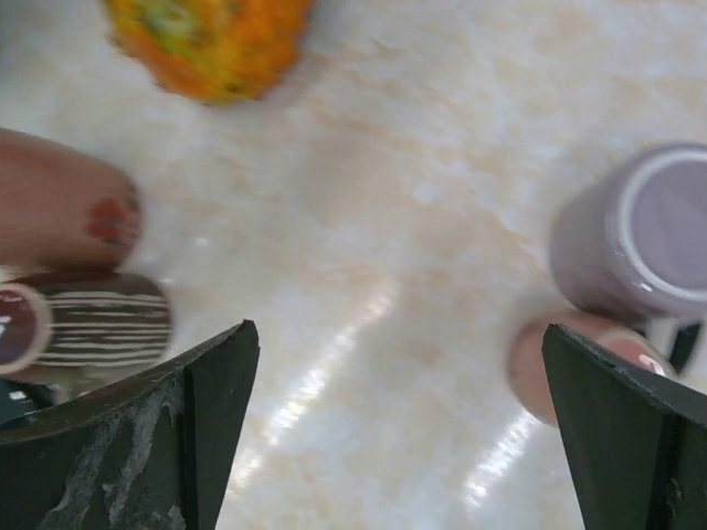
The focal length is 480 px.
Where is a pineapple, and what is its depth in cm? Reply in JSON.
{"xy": [215, 46], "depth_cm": 23.8}
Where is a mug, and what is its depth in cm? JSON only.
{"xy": [43, 214], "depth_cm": 24.2}
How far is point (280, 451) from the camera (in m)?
0.29
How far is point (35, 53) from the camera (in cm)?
32.3
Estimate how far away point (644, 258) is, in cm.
21.4
